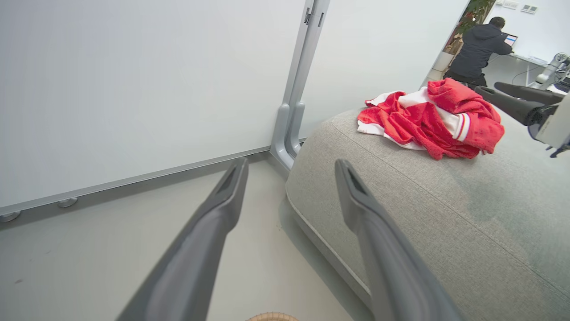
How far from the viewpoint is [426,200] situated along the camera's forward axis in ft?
1.036

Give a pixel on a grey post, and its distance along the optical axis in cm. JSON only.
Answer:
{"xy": [292, 111], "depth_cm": 73.2}

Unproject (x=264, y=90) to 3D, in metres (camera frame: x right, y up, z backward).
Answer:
(-0.057, 0.180, -0.616)

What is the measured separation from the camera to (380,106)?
447 mm

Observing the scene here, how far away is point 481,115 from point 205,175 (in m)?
0.678

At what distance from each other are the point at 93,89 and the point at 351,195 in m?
0.490

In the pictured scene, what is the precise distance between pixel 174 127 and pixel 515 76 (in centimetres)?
407.8

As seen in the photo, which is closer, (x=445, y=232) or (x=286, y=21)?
(x=445, y=232)

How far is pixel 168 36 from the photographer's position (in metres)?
0.402

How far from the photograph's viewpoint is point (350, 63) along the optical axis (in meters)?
0.769

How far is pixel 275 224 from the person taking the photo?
0.598 m

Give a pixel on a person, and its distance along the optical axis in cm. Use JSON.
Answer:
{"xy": [478, 48], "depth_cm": 256.3}

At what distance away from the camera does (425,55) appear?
1079 millimetres

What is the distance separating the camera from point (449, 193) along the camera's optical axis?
1.026 feet

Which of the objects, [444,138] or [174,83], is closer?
[444,138]

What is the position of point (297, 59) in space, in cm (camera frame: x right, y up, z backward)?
(3.7, 27.1, -62.8)

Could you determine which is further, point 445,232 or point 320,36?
point 320,36

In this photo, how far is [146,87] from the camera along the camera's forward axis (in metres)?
0.429

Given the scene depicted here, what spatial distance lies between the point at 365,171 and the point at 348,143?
0.063 meters
